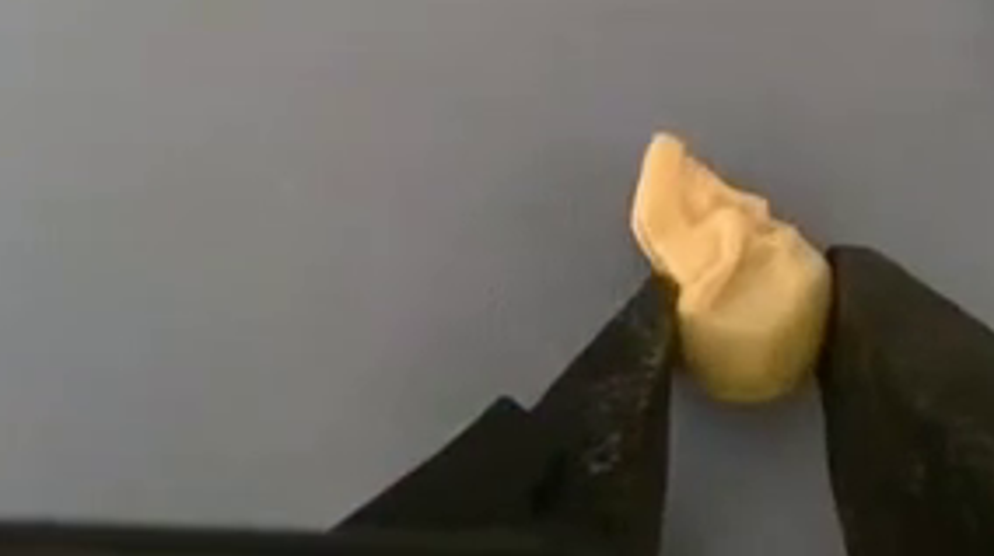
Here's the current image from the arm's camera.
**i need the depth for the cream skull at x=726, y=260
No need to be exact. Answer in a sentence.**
In camera coordinates, the cream skull at x=726, y=260 has a depth of 0.10 meters.

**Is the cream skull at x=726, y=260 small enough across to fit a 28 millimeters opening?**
Yes

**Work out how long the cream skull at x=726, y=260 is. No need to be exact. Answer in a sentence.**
In the real world, the longest dimension of the cream skull at x=726, y=260 is about 0.02 meters.

